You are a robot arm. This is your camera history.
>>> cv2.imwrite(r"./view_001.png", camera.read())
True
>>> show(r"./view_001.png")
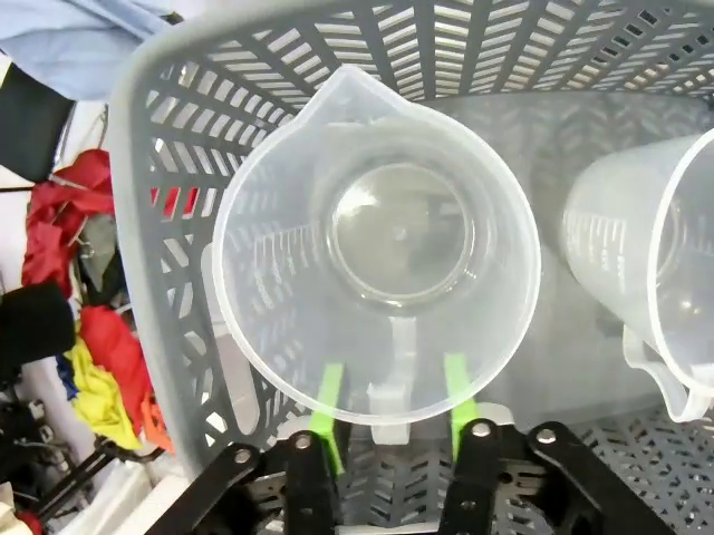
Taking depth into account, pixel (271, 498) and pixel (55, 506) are 1.56 m apart.
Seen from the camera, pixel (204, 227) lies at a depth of 0.15 m.
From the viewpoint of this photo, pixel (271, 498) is 0.10 m away.
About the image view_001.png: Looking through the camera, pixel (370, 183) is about 0.20 m away.
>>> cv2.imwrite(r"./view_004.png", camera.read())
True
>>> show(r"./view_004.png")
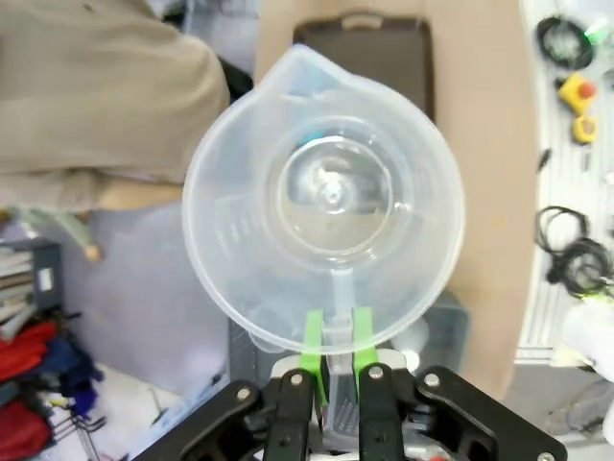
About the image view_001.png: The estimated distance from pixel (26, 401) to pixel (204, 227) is 2.43 m.
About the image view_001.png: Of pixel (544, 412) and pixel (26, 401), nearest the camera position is pixel (544, 412).
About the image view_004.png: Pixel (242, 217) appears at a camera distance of 0.14 m.
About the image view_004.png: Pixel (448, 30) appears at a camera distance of 0.59 m.
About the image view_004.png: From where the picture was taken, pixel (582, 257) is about 0.66 m away.
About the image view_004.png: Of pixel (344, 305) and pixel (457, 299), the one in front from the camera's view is pixel (344, 305).
